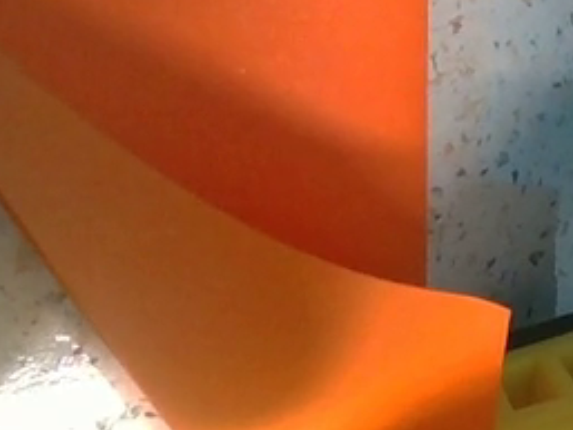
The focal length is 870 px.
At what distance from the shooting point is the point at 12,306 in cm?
10.1

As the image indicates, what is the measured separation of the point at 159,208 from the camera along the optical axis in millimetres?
94

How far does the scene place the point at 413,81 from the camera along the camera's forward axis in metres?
0.12

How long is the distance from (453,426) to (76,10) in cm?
7.5

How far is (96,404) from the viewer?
112 millimetres

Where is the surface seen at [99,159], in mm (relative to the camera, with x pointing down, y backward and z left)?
(-6, -90, 19)

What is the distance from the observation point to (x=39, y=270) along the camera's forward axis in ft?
0.33

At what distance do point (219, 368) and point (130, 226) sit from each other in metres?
0.02

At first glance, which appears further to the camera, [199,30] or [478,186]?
[478,186]

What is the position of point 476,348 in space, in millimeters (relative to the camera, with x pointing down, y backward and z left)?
(18, -116, -26)

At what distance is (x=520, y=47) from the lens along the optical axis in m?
0.15

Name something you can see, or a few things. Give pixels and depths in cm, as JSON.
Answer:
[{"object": "sheet", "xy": [224, 43], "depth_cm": 10.1}]

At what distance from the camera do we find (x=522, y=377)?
0.14 metres

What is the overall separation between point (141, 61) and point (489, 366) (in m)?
0.06

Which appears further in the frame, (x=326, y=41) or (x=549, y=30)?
(x=549, y=30)

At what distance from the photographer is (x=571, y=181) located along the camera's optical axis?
168 mm

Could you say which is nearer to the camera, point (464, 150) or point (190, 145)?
point (190, 145)
